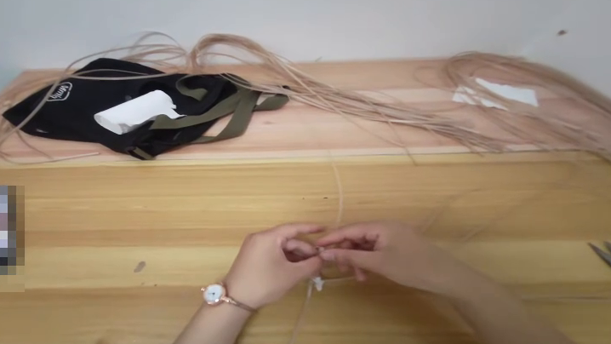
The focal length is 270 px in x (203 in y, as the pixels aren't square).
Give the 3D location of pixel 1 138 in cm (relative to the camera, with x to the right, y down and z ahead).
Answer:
(-50.9, -7.7, 35.5)

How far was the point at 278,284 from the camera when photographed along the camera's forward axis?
231 millimetres

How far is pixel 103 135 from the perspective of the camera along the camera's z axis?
0.384 m

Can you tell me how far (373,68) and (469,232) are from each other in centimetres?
47.2

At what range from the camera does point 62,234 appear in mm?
279

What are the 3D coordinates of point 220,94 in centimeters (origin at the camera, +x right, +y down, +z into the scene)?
(-15.8, -19.4, 48.3)

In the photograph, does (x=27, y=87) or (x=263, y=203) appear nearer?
(x=263, y=203)

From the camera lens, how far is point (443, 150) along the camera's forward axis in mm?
471

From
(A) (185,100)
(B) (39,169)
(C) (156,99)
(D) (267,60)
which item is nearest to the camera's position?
(B) (39,169)

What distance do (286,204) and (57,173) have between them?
0.342 meters

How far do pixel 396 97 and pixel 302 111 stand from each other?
189 mm

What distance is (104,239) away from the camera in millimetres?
283

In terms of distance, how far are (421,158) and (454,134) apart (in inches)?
3.68

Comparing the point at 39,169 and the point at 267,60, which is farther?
the point at 267,60

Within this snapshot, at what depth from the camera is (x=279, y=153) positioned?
420 millimetres

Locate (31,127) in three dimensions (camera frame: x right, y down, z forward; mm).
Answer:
(-461, -101, 368)

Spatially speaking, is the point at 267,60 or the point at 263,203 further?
the point at 267,60

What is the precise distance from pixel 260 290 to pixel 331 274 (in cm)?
8.7

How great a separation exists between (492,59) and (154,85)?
72.0cm

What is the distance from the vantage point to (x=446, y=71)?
0.638 metres

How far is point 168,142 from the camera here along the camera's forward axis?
0.392 metres

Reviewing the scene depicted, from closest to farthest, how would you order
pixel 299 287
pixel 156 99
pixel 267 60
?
1. pixel 299 287
2. pixel 156 99
3. pixel 267 60

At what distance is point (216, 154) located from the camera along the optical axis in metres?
0.403
